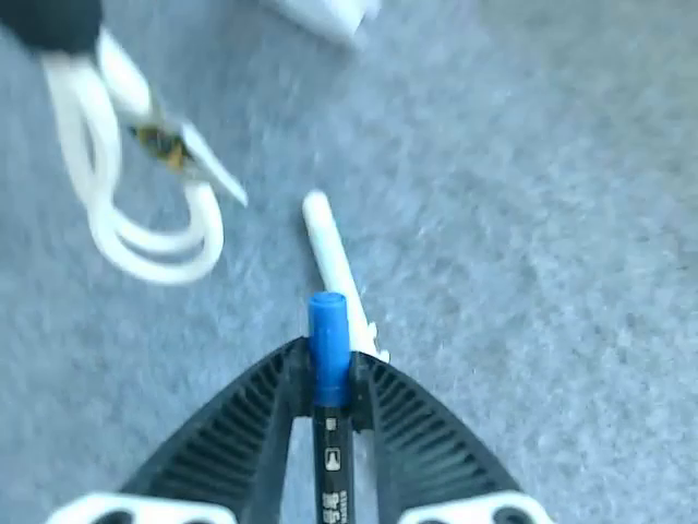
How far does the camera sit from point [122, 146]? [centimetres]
About 21.8 cm
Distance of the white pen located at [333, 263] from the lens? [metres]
About 0.206 m
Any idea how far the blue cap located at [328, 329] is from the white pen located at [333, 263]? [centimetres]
About 8.6 cm
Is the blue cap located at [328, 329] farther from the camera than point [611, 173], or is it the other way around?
Point [611, 173]
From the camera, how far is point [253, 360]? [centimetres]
About 20.3 cm
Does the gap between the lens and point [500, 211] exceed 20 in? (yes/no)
No
